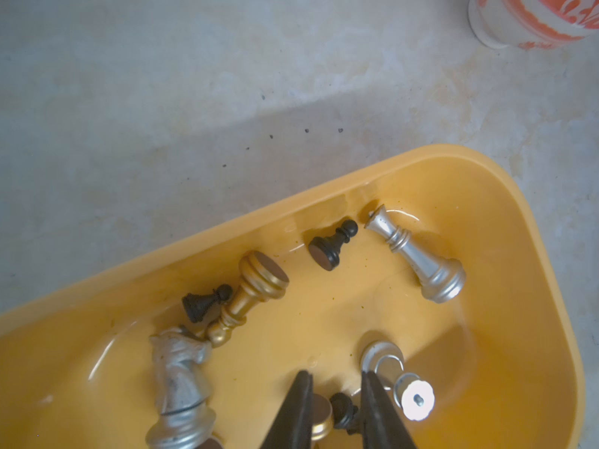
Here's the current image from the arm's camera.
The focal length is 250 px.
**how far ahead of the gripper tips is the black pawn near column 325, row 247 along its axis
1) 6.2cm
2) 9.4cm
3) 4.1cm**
1) 6.2cm

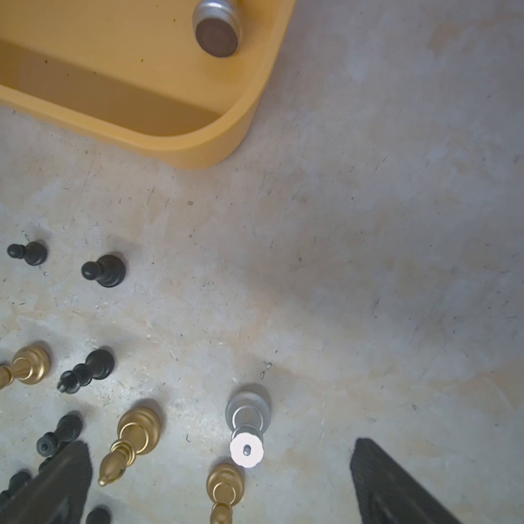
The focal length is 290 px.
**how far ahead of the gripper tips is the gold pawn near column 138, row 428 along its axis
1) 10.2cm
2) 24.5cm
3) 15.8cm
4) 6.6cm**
4) 6.6cm

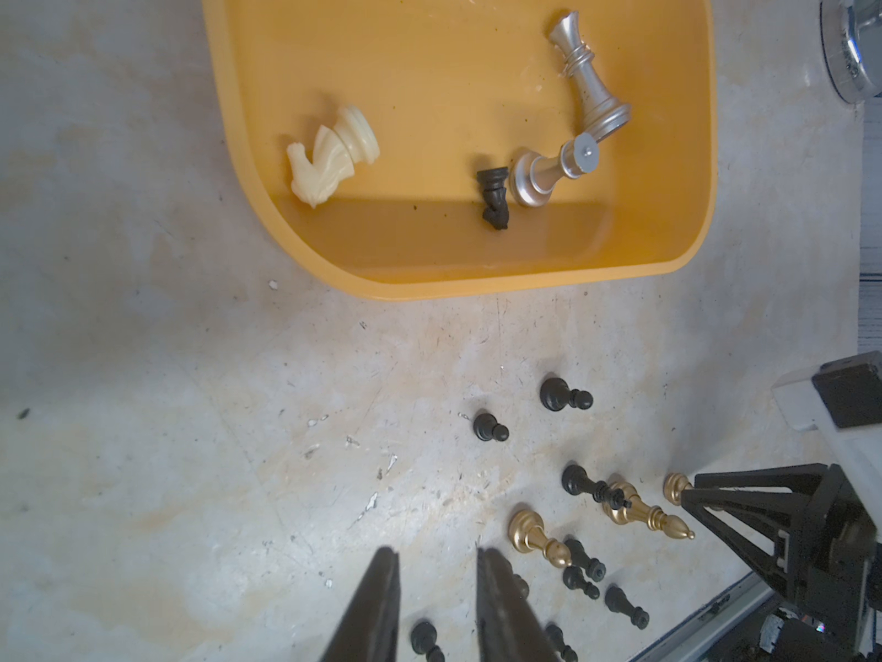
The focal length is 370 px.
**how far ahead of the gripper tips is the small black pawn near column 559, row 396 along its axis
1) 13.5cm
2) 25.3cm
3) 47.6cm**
1) 13.5cm

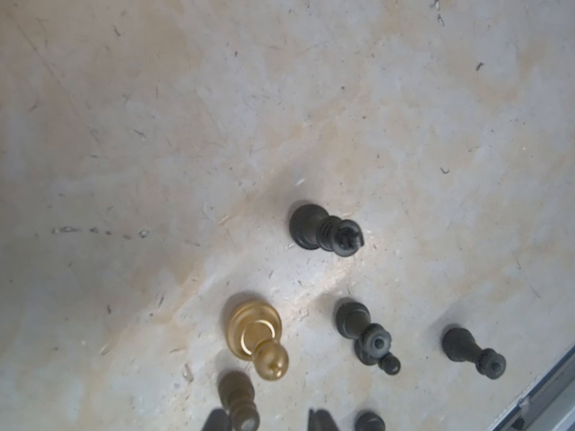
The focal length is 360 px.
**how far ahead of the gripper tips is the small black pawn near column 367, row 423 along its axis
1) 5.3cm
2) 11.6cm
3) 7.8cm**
1) 5.3cm

